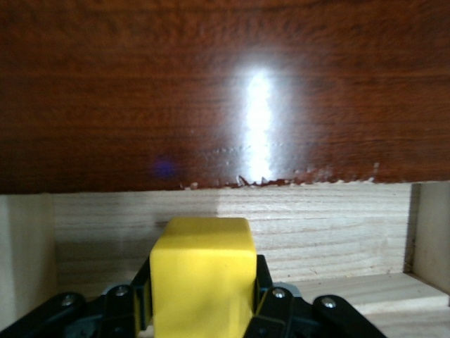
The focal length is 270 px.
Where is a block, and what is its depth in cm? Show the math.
Location: (202, 257)
Endpoints: (151, 277), (255, 277)
Size in the image = 255 - 151 = 104 px
Physical size ~ 4.8 cm
Depth = focal length * physical size / size in the image = 270 * 4.8 / 104 = 12.5 cm
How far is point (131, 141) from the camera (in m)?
0.116
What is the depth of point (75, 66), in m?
0.111
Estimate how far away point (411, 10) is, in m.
0.128
